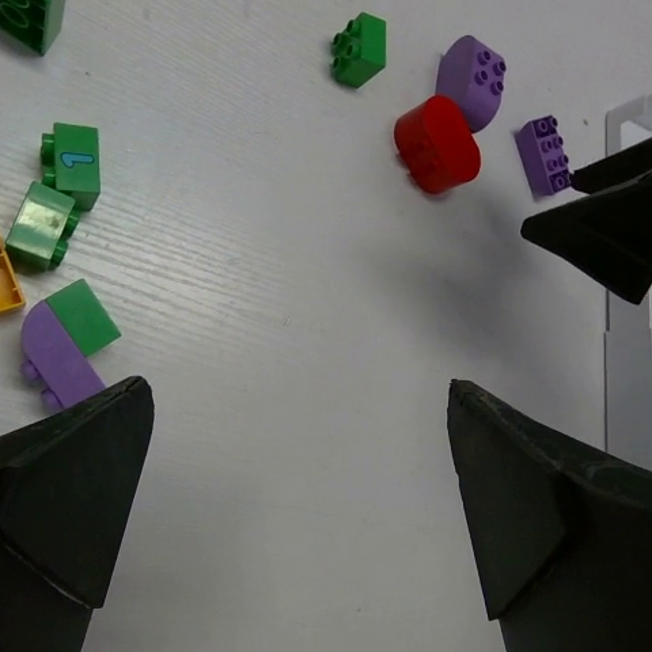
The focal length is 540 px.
### Would a leftward swipe starting at the green brick seen at (359, 48), as seen by the camera, head toward the purple brick seen at (470, 78)?
no

### Seen from the reverse side of a transparent slide of this photo, which side of the green brick seen at (359, 48) is the purple brick seen at (470, 78) on: left or right?
left

